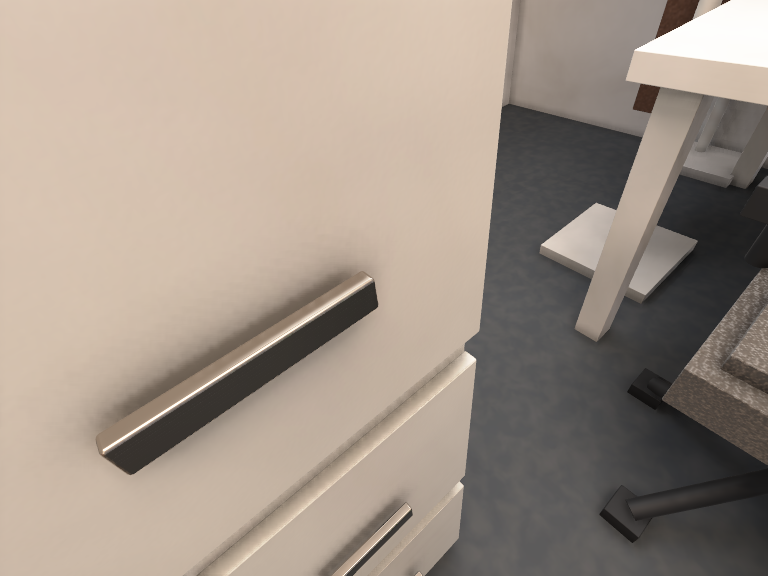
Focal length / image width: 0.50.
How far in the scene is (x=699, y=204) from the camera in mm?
1541

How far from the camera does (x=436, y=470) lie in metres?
0.459

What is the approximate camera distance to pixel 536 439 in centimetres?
95.7

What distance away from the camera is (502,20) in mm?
180

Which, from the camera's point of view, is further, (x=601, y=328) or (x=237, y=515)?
(x=601, y=328)

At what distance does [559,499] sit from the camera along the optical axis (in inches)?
33.83

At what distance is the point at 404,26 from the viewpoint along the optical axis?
15.0 centimetres

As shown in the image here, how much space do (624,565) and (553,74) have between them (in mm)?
2229

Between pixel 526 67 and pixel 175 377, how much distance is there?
260.1cm

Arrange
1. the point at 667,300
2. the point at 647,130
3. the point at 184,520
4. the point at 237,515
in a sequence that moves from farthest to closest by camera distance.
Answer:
the point at 667,300, the point at 647,130, the point at 237,515, the point at 184,520

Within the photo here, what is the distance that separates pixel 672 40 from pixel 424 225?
779 millimetres

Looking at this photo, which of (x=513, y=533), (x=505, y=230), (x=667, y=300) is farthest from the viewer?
(x=505, y=230)

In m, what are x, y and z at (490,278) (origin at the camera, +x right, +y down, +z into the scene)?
(0.367, -0.033, 1.367)

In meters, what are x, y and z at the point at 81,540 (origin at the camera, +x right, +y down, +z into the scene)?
(-0.130, 0.109, 0.171)

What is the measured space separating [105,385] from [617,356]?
4.007 ft

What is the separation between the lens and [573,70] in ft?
6.745

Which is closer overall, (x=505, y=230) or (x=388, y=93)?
(x=388, y=93)

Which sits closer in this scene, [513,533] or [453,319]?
[453,319]

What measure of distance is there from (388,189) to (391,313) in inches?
3.20

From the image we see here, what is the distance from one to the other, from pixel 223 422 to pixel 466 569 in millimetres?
811

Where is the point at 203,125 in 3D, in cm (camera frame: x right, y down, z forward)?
(-5.5, -5.0, 12.2)

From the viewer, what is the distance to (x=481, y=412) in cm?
102.1

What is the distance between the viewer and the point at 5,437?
0.424 feet
